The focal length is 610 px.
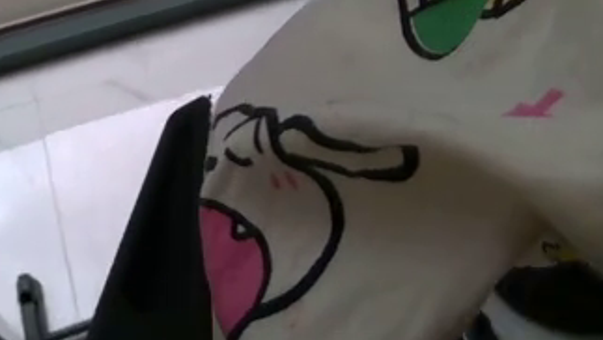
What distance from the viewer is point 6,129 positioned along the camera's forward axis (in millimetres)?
1230

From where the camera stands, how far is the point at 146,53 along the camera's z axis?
4.480 feet

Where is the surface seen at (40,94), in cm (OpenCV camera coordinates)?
(-58.5, -16.8, 128.4)

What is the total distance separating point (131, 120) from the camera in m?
1.27

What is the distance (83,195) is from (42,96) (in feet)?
0.92

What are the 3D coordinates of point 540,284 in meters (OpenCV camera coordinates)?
(0.383, 0.187, 1.089)

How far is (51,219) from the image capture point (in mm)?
1142

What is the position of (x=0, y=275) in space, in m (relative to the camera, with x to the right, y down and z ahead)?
(-0.565, 0.202, 1.077)

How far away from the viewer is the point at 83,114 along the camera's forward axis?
1.27 meters

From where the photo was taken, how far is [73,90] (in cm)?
129.8

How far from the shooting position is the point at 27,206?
3.773ft

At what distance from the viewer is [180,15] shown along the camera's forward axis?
142.2 cm

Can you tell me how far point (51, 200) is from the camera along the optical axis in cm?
116.2
